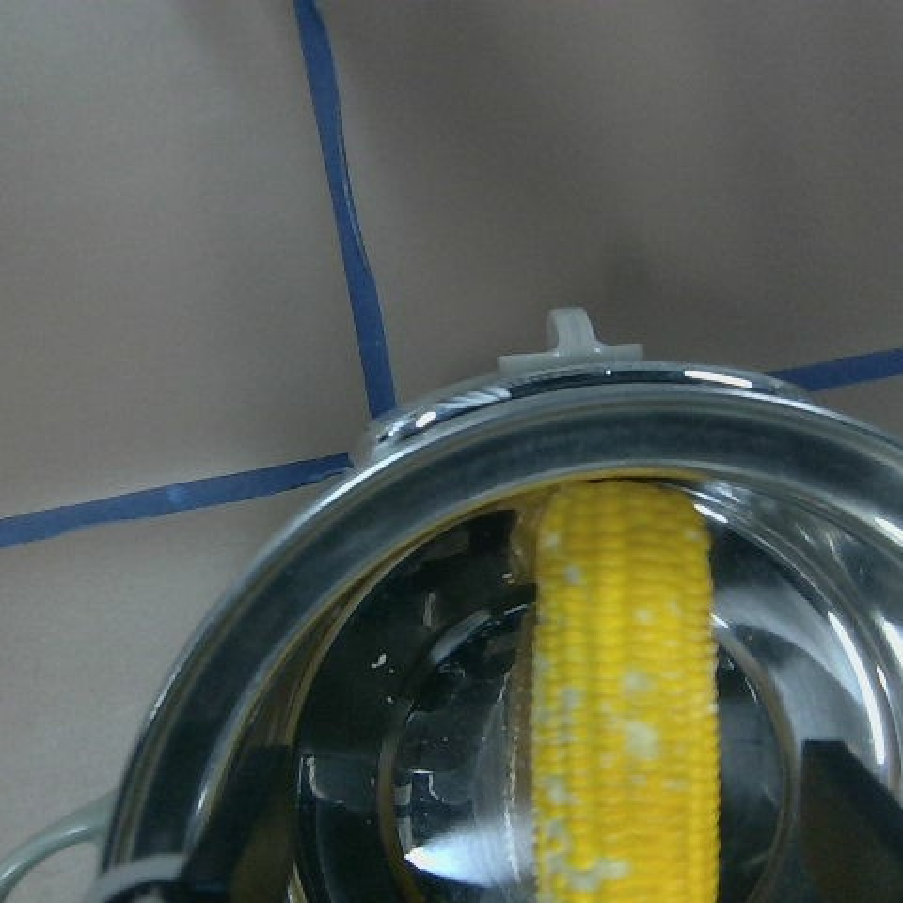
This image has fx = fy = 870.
### Give the lateral move that would center the gripper on the corn @ 623,719.
(A) right: 29 mm
(B) left: 29 mm
(A) right: 29 mm

### How far past the fingertips, in the pointing direction, is the corn @ 623,719?
(A) 131 mm
(B) 73 mm
(C) 40 mm
(B) 73 mm

